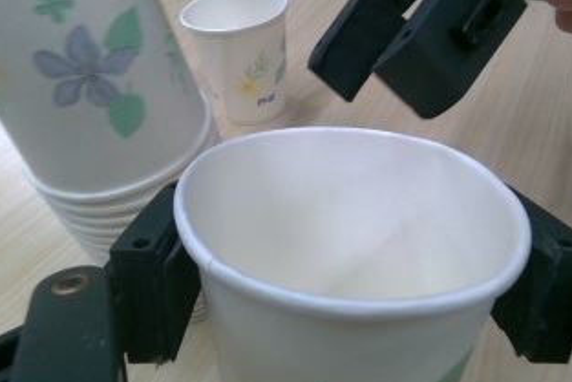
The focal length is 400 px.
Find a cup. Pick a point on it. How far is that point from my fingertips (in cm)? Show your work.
Where the fingertips would meet: at (326, 202), depth: about 11.4 cm
Cup: at (353, 229), depth: about 11.0 cm
Ahead = object depth - fingertip depth = 11.0 - 11.4 = -0.4 cm
Right of the fingertips: about 0.7 cm
Down from the fingertips: about 0.7 cm
Distance = sqrt(ahead^2 + right^2 + down^2) = sqrt((-0.4)^2 + 0.7^2 + 0.7^2) = 1.1 cm
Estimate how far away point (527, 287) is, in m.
0.074
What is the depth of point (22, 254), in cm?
23.8
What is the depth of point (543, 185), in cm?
23.6
